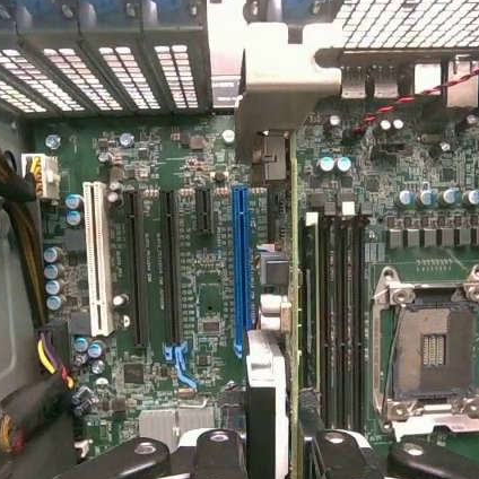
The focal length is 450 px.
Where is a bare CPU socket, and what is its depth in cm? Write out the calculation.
Location: (435, 346)
Edges: (435, 304), (435, 398)
Span in the image = 398 − 304 = 94 px
True span ≈ 5.8 cm
Depth = focal length × true span ÷ span in the image = 450 × 5.8 ÷ 94 = 27.8 cm
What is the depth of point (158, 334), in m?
0.266
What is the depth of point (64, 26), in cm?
14.5
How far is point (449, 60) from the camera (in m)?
0.229
